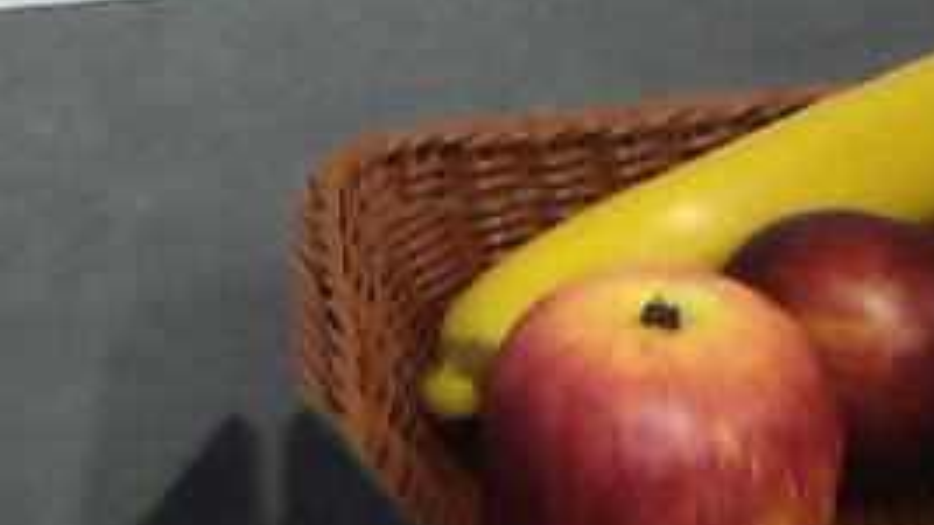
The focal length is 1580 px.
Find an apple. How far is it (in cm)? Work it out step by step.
Position in the image: (655, 407)
Opposite edges: (484, 463), (837, 463)
Size in pixels = 837 - 484 = 353 px
Real size: about 6.7 cm
Distance = focal length * real size / size in pixels = 1580 * 6.7 / 353 = 30.0 cm
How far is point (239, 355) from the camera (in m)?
0.451
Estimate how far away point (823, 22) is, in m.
0.635
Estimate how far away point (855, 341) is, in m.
0.330
